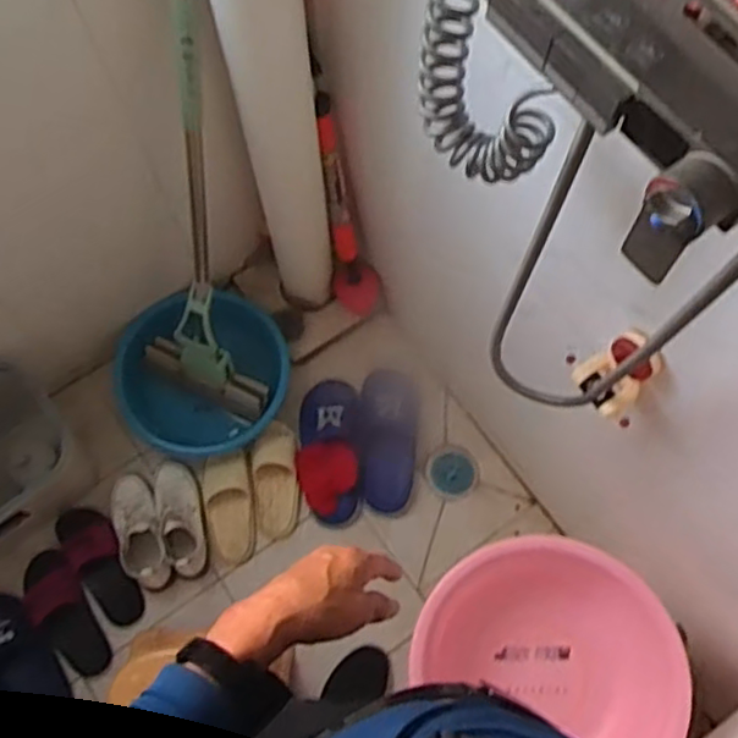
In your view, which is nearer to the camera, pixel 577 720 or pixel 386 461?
pixel 577 720

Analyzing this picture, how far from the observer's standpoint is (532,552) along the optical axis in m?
1.176

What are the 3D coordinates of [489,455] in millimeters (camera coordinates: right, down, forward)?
(258, 184, 1674)

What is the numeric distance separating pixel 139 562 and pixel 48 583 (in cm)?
19.5

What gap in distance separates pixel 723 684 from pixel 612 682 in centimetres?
19.6

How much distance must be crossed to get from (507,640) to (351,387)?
0.635 m

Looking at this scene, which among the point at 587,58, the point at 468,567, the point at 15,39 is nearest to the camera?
the point at 587,58

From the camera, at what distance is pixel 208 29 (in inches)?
38.88

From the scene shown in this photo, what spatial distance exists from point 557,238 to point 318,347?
0.838 meters

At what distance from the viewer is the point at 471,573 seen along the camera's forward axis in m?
1.144

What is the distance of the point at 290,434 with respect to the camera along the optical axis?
1.611 m

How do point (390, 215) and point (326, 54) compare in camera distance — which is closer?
point (326, 54)

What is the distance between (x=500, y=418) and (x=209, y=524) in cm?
64.4

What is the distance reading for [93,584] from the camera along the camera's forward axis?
151.6cm

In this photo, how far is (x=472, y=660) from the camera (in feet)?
3.944

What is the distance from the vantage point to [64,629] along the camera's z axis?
1497mm

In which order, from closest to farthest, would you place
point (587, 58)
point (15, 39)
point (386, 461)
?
point (587, 58), point (15, 39), point (386, 461)

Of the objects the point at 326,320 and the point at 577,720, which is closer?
the point at 577,720

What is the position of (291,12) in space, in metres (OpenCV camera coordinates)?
(-0.095, -0.436, 0.959)

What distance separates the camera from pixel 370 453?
1568mm

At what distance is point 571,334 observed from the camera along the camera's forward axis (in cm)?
95.4

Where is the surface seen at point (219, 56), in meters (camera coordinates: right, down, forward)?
(-0.197, -0.410, 1.029)

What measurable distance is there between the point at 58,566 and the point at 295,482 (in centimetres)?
48.1
